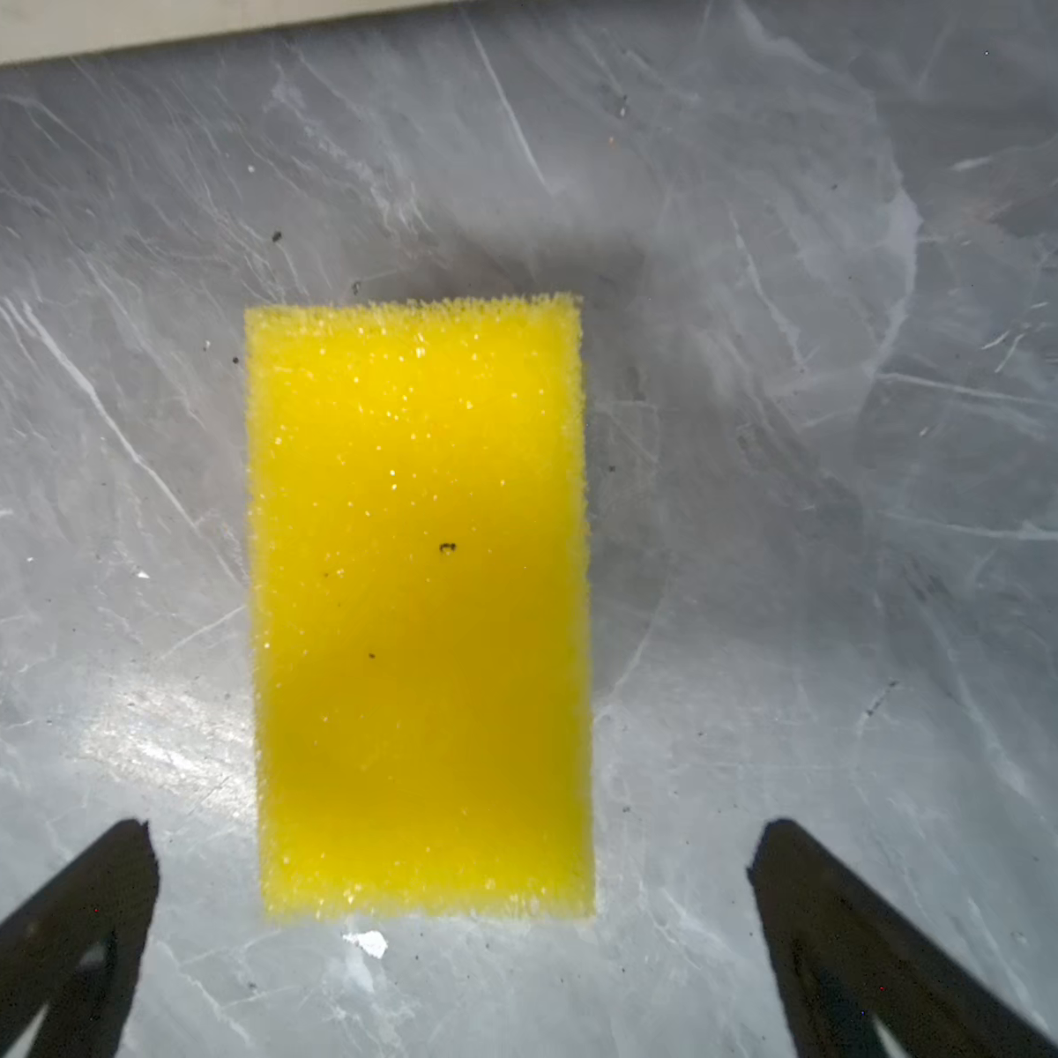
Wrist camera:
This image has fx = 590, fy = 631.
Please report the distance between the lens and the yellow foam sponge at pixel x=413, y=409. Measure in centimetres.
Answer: 12.1 cm.
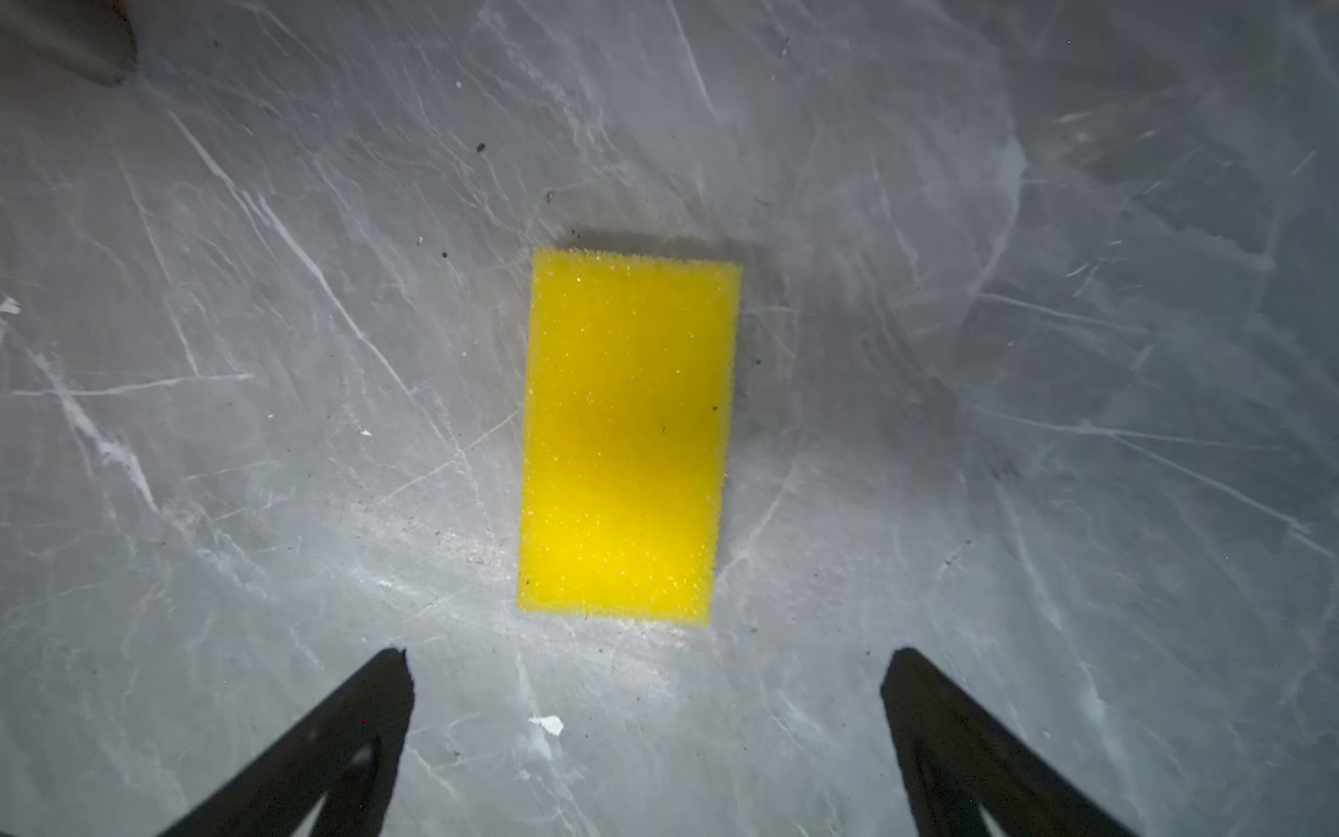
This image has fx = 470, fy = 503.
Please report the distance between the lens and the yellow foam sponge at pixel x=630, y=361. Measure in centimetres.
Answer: 15.9 cm.
